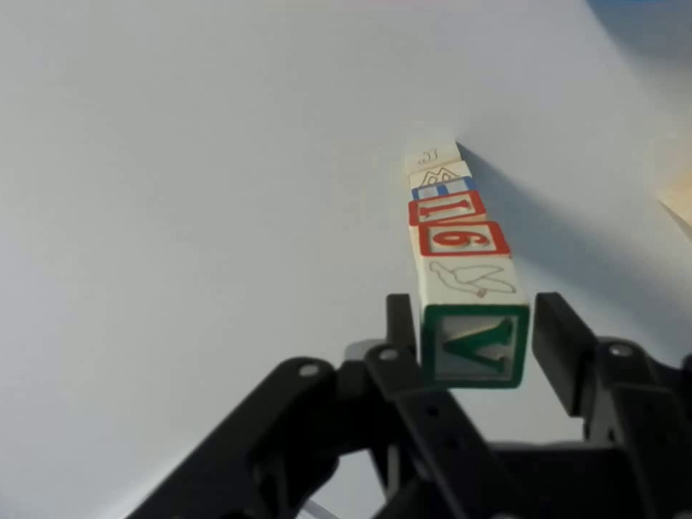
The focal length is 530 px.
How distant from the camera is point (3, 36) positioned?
291 mm

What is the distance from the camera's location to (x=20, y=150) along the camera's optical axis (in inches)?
12.67

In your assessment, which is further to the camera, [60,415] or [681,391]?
[60,415]

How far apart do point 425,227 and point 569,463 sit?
117 millimetres

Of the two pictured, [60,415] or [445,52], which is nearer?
[445,52]

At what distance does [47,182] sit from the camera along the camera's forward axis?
331mm

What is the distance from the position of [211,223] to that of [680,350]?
0.34 meters

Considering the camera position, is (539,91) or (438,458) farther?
(539,91)

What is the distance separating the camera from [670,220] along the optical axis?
1.039 feet

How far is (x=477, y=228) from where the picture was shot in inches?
7.41

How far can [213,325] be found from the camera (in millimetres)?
377

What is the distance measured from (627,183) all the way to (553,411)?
0.19 m

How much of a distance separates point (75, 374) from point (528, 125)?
1.188 feet

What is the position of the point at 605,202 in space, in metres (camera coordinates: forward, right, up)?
(0.314, 0.159, 0.035)

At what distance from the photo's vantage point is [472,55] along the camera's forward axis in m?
0.28

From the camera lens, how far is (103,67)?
0.29 metres

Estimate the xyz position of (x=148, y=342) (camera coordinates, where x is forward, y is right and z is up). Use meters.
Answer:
(0.387, -0.140, -0.059)

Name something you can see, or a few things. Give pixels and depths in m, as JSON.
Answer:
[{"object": "small square block", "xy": [474, 346], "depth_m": 0.158}]
